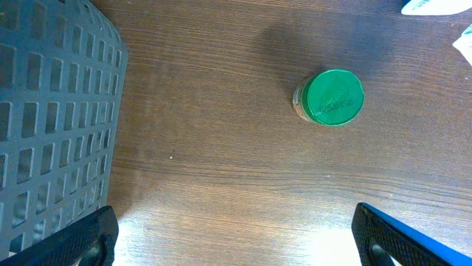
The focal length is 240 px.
**Question:** So how far away from us is the grey basket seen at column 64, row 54 in this picture?
**Answer:** 20.9 cm

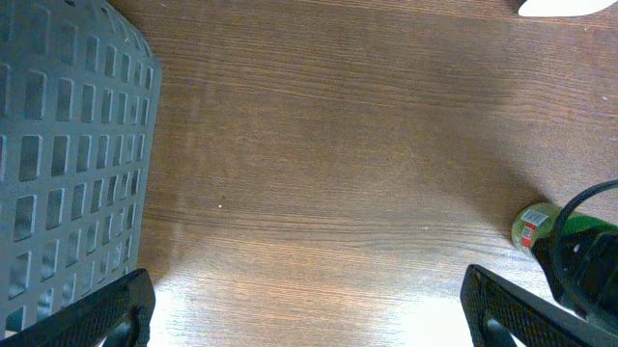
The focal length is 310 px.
**Question:** So how far away from us is the grey basket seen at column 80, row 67 in this picture?
**Answer:** 21.4 cm

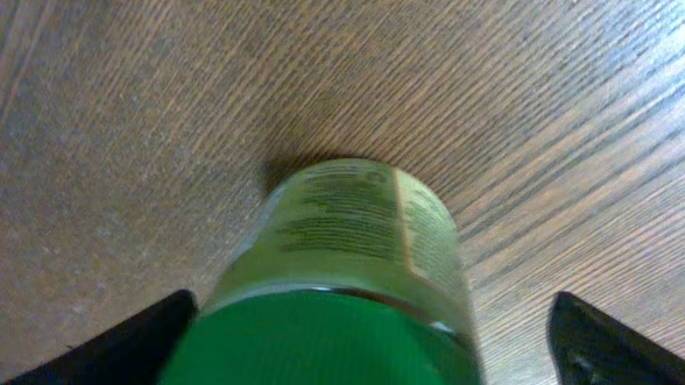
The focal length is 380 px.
**Question:** So how far away from us is the green lid in this picture?
**Answer:** 5.9 cm

